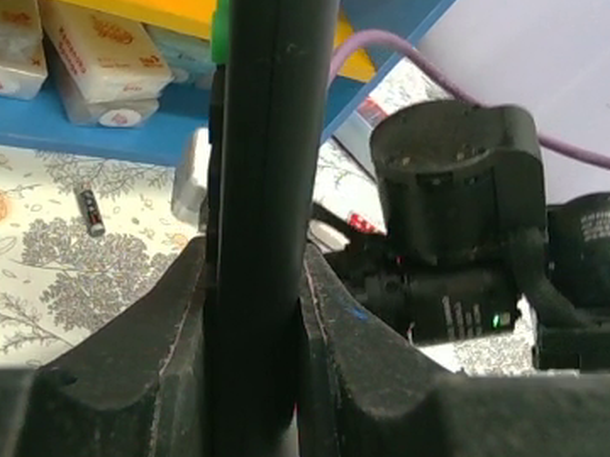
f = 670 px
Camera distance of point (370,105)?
719 mm or so.
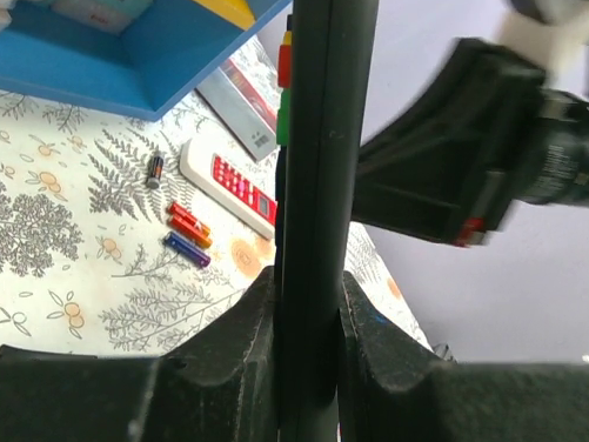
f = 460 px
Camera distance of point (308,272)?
93 mm or so.
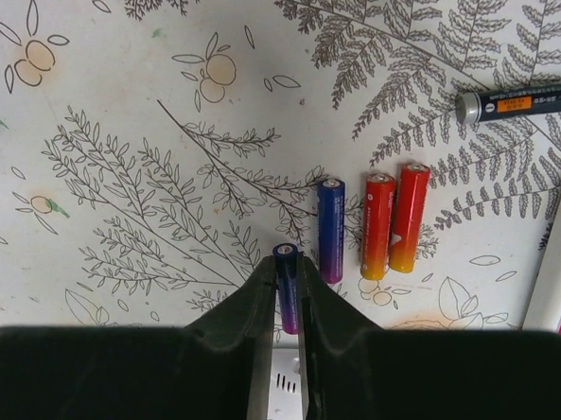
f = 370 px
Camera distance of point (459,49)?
117 mm or so.
